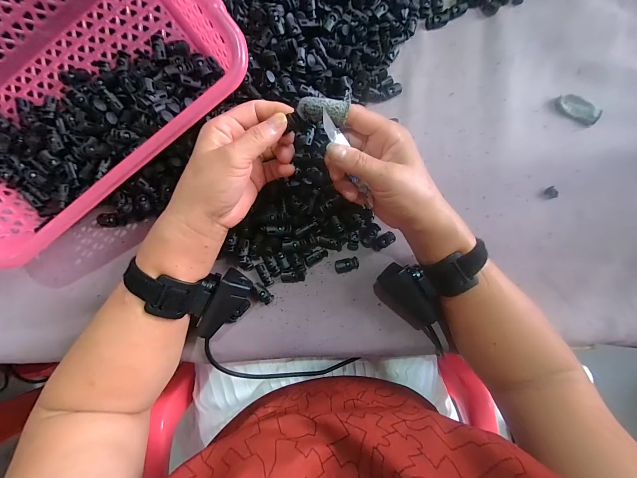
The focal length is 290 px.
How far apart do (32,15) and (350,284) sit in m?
0.42

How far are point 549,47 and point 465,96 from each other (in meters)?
0.13

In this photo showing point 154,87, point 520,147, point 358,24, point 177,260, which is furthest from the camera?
point 520,147

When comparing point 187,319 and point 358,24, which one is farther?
point 358,24

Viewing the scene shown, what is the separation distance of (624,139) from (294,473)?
1.757 feet

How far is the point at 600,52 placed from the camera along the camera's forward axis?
15.63 inches

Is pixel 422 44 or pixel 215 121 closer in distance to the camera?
pixel 215 121

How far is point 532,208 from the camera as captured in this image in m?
0.37

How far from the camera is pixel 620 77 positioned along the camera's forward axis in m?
0.40

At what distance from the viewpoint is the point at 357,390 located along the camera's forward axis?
1.050 feet

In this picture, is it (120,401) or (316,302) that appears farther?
(316,302)

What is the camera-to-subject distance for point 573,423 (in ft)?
0.76

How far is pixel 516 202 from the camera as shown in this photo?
0.37 meters

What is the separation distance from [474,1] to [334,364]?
51.2 centimetres

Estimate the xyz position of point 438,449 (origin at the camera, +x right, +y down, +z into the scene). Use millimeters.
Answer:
(90, 158, 219)

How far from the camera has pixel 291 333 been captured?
1.084ft

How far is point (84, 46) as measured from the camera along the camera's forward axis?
30.8cm

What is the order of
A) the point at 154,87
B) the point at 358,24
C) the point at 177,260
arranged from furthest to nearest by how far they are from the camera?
the point at 358,24
the point at 154,87
the point at 177,260

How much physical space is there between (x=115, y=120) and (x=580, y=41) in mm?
581

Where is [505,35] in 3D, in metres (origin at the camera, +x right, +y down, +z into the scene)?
(0.248, -0.270, 0.385)

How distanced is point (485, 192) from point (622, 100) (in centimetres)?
23.9

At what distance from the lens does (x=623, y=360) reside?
3.202 feet

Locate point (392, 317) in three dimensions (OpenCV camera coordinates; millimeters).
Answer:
(87, 92, 342)
